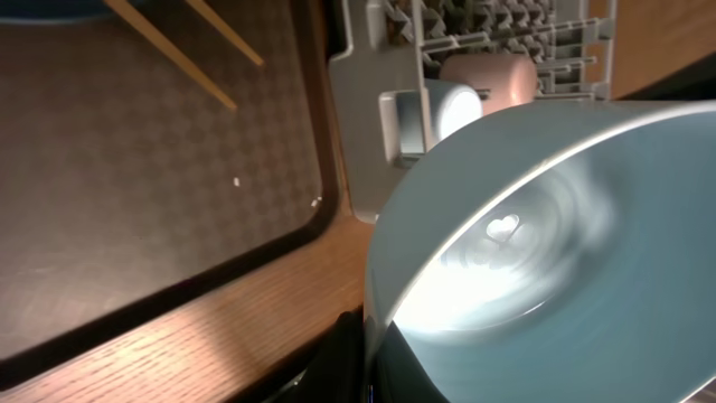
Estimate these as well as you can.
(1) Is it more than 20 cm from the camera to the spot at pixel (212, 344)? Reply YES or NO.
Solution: YES
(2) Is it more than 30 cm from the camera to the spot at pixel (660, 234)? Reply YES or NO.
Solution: NO
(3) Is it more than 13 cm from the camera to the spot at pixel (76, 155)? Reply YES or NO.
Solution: YES
